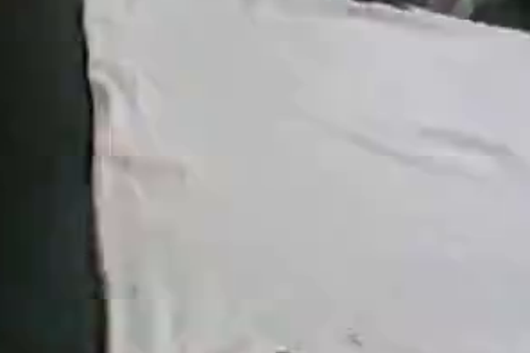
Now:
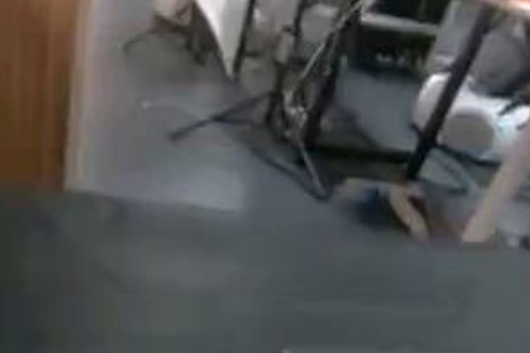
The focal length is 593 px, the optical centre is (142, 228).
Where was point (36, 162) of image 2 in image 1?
out of view
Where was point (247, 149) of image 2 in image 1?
hidden
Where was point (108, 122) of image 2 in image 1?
out of view
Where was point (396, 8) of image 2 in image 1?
out of view
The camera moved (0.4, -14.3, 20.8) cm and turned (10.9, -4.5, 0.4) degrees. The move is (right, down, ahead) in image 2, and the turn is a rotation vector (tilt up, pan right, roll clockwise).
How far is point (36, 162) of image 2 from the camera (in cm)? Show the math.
Same point in image 1: out of view, so can't triangulate
Depth ≈ 96.3 cm
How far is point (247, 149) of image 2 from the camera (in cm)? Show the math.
Same point in image 1: hidden, so can't triangulate
Depth ≈ 253.6 cm
